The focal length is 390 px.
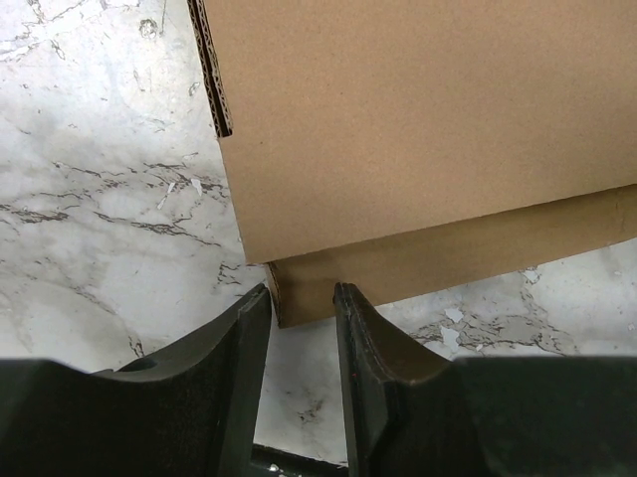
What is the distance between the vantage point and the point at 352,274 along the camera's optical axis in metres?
0.158

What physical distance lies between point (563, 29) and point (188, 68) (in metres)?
0.127

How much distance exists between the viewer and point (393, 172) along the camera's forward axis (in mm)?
125

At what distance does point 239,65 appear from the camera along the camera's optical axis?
0.377 ft

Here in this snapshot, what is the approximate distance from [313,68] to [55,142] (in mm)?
99

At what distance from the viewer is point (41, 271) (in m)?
0.149

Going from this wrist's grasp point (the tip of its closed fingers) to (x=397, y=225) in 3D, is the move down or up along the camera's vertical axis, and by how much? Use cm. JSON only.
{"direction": "up", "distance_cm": 2.5}

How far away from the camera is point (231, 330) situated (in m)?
0.096

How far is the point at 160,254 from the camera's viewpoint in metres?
0.152

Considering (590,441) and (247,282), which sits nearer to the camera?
(590,441)

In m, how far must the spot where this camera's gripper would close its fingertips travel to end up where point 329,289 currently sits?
0.014

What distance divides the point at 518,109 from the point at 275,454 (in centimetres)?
16.9

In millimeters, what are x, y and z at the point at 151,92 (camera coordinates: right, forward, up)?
(-62, 142, 55)

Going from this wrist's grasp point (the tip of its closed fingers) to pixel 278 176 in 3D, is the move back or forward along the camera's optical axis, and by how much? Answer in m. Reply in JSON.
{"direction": "back", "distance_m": 0.027}

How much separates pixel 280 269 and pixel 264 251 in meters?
0.028

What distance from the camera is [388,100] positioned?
12.1 cm

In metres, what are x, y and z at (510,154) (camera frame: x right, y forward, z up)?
(0.062, 0.127, 0.029)

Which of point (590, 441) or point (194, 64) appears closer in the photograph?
point (590, 441)

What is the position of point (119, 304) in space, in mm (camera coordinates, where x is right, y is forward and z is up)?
(-80, 154, -24)

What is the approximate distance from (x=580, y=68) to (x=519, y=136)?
0.029 meters

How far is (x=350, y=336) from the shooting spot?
0.100 meters

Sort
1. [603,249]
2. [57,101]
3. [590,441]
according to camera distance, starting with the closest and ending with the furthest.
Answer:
[590,441]
[57,101]
[603,249]

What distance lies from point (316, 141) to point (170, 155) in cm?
6.0

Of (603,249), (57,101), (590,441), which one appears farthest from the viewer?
(603,249)

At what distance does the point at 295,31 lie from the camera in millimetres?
115

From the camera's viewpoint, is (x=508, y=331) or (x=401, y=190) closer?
(x=401, y=190)

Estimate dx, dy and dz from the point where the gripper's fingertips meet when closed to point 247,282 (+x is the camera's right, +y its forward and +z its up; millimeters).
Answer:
(-23, 8, 3)
